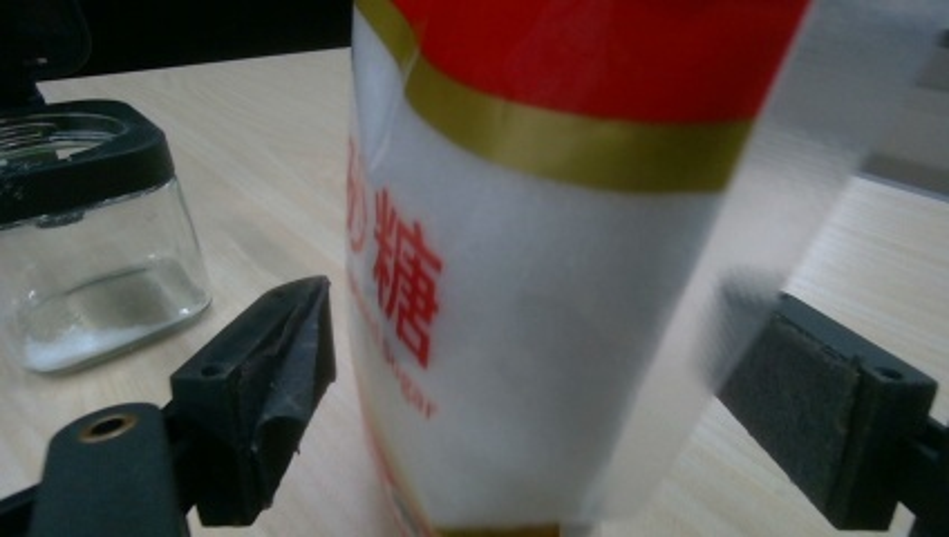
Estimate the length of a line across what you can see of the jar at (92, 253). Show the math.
Real size: about 10.4 cm
Endpoints: (55, 104), (117, 349)
Size in the image = sqrt((117 - 55)^2 + (349 - 104)^2) = 253 px
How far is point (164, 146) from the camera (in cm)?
17.9
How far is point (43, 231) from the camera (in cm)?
16.6
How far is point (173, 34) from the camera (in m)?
0.76
